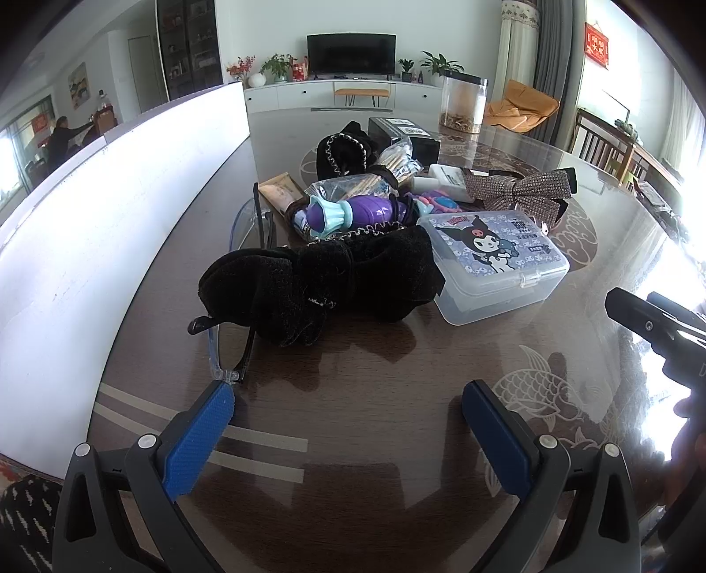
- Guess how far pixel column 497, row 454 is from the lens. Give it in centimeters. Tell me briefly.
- Pixel column 497, row 454 is at a depth of 7.4 cm.
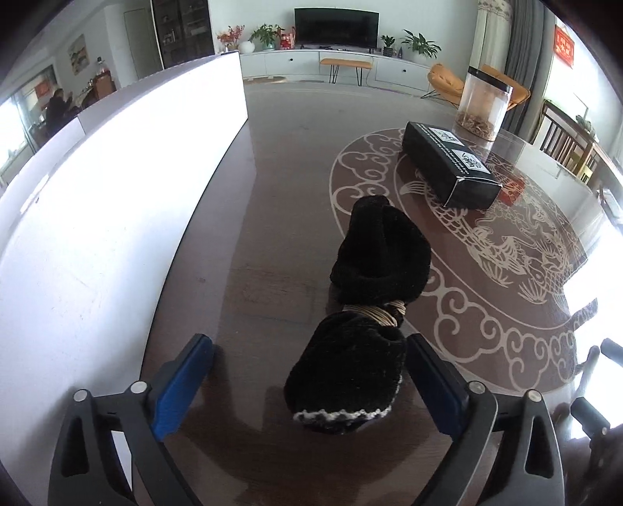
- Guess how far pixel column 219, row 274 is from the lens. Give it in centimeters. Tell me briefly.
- Pixel column 219, row 274 is at a depth of 14.3 cm.
